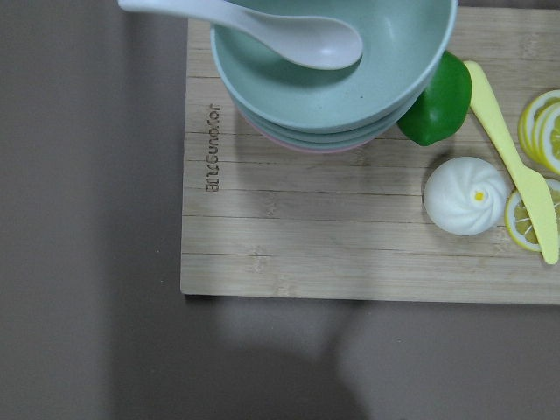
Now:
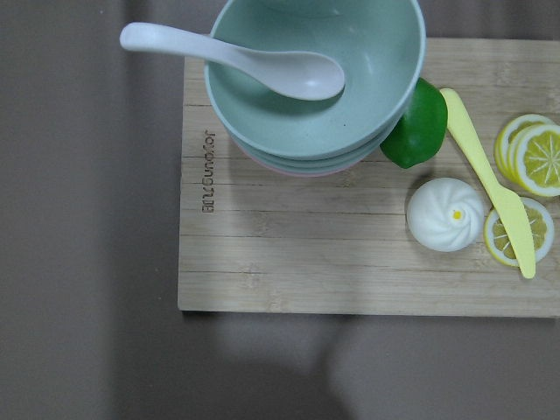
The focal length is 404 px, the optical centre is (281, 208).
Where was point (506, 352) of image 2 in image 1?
[523, 341]
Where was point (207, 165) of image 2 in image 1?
[212, 142]
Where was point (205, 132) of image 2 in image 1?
[209, 106]
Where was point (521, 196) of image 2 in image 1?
[545, 177]
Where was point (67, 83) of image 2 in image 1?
[63, 52]
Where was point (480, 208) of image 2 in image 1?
[503, 189]
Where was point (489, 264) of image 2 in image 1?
[509, 249]
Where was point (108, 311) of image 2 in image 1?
[108, 294]
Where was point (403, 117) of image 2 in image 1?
[425, 90]
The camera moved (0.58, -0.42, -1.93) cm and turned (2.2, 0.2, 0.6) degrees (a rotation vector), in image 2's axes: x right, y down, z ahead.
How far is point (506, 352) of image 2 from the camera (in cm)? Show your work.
In image 1: (523, 341)
Lens distortion: small
Corrected for the turn = (523, 341) rotated by (-2.2, -0.2, -0.6) degrees = (526, 356)
Parallax in x = 526 − 506 = 20 px
Pixels from centre = 526 − 281 = 245 px
Depth = (focal length × move right − pixels from centre × move ahead) ÷ parallax = (404 × 0.58 − 245 × (-1.93)) ÷ 20 = (234.32 − (-472.85)) ÷ 20 = 707.17 ÷ 20 = 35.4 cm
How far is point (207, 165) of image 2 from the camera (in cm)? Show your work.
In image 1: (212, 142)
Lens distortion: small
Corrected for the turn = (212, 142) rotated by (-2.2, -0.2, -0.6) degrees = (210, 159)
Parallax in y = 159 − 165 = -6 px, too small to triangulate
Depth ≈ 35.0 cm
